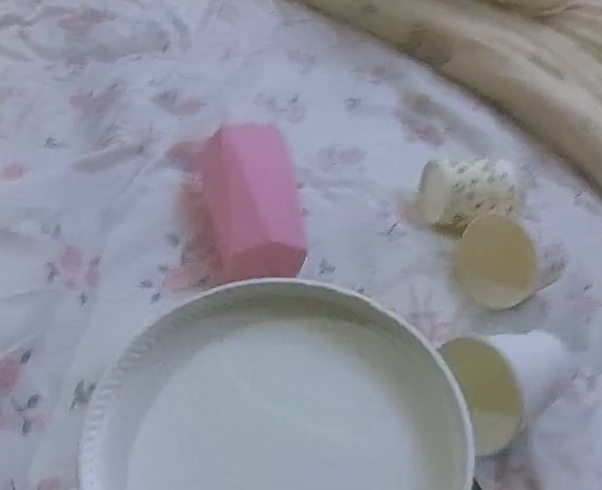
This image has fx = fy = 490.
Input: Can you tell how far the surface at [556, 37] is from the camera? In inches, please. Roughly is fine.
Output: roughly 24 in
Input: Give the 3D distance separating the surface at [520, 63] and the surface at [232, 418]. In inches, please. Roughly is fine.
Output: roughly 22 in
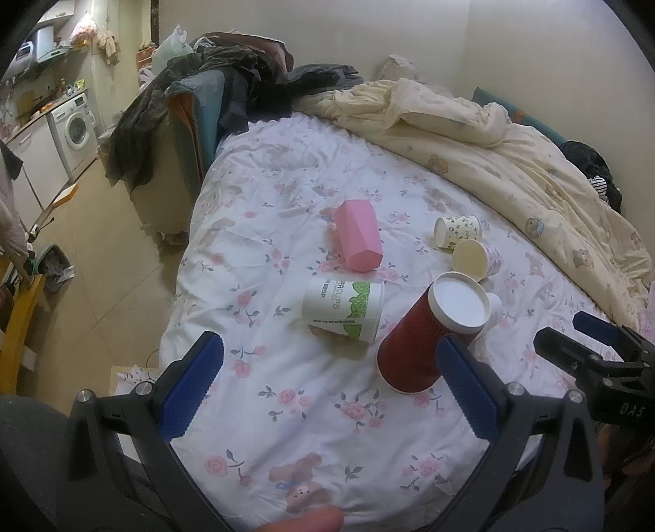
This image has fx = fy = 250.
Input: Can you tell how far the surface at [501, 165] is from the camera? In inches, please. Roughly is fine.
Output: roughly 21 in
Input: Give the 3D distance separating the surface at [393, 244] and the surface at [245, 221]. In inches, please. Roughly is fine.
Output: roughly 9 in
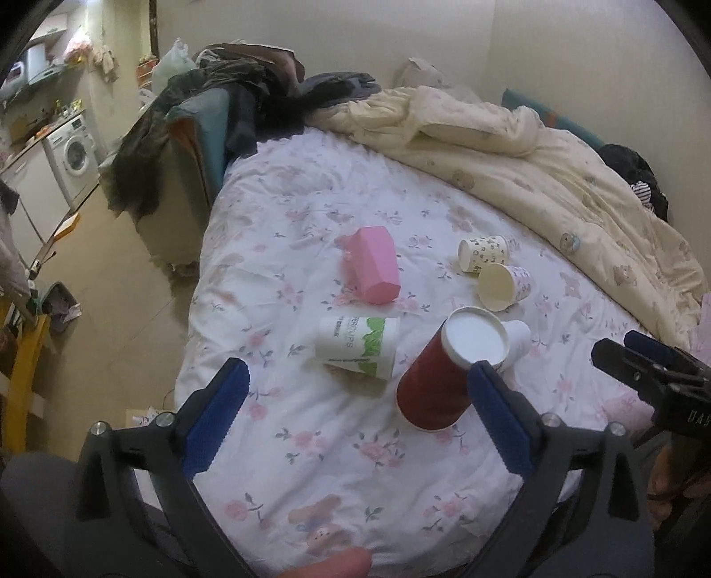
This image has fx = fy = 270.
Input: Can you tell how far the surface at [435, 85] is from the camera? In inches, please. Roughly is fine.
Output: roughly 50 in
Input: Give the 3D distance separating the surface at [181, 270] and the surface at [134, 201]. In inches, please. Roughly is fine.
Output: roughly 16 in
